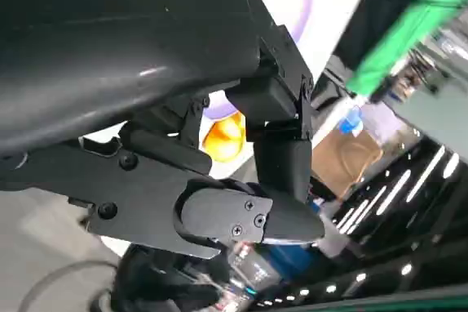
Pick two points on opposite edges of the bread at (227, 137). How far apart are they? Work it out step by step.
True span ~ 6.2 cm
Opposite edges: (211, 127), (243, 147)
Span in the image = sqrt((243 - 211)**2 + (147 - 127)**2) = 38 px
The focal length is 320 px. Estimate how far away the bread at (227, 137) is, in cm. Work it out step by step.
Depth = focal length * true span / span in the image = 320 * 6.2 / 38 = 52.2 cm
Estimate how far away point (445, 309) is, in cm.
281.9
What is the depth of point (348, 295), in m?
4.61
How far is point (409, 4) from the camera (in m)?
0.73
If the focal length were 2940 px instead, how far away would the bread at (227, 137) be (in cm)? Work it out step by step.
Depth = focal length * true span / span in the image = 2940 * 6.2 / 38 = 479.7 cm
